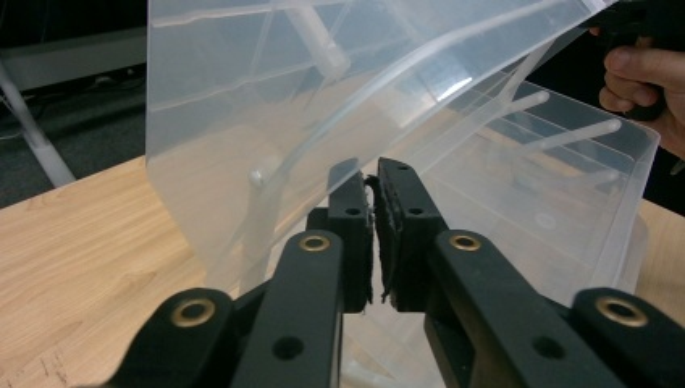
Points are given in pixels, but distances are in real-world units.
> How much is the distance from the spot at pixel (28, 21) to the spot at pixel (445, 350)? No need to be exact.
1980 mm
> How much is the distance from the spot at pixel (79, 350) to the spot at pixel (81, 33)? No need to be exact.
1851 mm
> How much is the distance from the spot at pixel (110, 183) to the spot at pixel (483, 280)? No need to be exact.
467 mm
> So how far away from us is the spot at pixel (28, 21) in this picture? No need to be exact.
1398 mm
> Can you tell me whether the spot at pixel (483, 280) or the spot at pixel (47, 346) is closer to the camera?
The spot at pixel (483, 280)
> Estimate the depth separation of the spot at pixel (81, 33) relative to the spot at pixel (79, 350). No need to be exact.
1311 mm
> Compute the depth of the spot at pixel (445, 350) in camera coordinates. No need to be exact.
73 mm
